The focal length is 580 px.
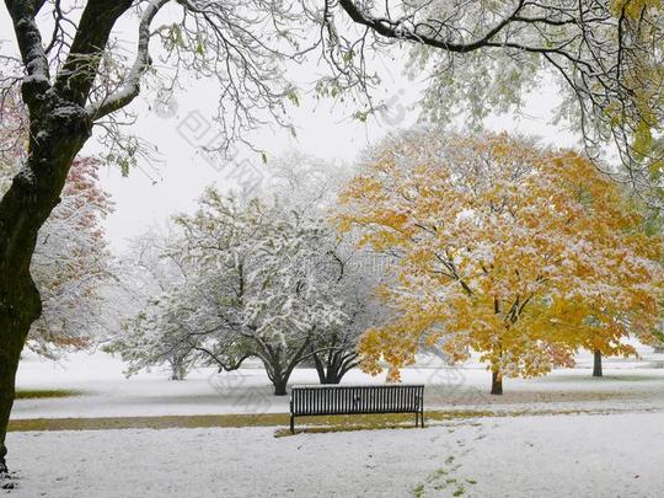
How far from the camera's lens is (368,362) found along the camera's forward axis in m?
16.4

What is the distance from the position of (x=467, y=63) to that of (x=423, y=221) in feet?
22.8

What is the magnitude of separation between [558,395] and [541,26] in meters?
13.2

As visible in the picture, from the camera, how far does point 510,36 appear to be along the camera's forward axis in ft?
26.5

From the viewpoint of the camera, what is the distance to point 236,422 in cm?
1176

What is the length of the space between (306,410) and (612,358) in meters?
49.3

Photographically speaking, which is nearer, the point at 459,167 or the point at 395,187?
the point at 395,187

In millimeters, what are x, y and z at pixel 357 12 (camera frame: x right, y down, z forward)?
(284, -2673, 6552)

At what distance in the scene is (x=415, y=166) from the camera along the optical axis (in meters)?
17.2

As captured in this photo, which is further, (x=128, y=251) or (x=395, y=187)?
(x=128, y=251)

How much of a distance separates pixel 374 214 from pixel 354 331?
5.12m

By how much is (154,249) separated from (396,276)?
23127mm

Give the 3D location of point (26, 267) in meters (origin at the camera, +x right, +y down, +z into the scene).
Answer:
(-3.35, 0.20, 6.25)

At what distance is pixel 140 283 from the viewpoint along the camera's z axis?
3902cm

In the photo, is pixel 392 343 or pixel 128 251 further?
pixel 128 251

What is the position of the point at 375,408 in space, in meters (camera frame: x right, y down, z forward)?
(0.82, 3.00, 10.86)

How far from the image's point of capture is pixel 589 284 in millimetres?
14038

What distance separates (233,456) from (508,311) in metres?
10.9

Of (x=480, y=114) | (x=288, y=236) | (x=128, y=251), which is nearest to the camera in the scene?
(x=480, y=114)

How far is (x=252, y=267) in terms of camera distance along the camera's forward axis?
61.4ft

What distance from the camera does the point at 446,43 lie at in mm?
6555

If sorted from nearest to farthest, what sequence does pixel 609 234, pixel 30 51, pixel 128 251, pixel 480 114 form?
pixel 30 51 < pixel 480 114 < pixel 609 234 < pixel 128 251

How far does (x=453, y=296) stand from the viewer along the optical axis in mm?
15078
